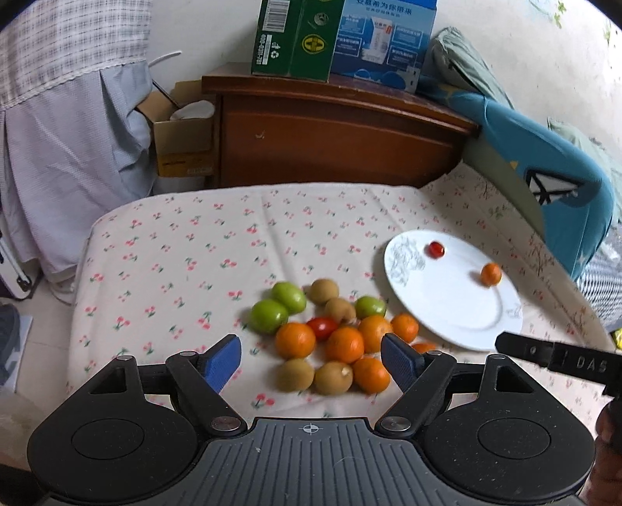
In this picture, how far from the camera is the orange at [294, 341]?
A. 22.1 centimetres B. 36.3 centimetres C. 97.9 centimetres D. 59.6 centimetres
A
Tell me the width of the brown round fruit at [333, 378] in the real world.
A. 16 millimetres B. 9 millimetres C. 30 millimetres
C
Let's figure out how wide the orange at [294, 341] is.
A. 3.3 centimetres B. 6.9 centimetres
A
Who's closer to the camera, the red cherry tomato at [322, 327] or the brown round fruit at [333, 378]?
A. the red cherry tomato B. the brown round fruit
B
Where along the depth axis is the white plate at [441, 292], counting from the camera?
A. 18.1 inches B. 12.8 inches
B
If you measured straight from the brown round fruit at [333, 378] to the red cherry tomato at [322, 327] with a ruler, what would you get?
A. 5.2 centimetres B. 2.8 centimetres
A
